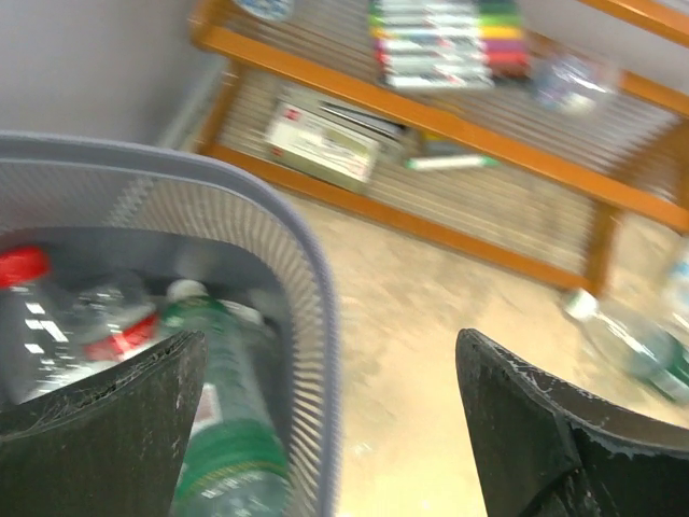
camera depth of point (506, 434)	0.100 metres
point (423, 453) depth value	0.488 metres
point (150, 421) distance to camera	0.106 metres
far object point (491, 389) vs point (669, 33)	point (669, 33)
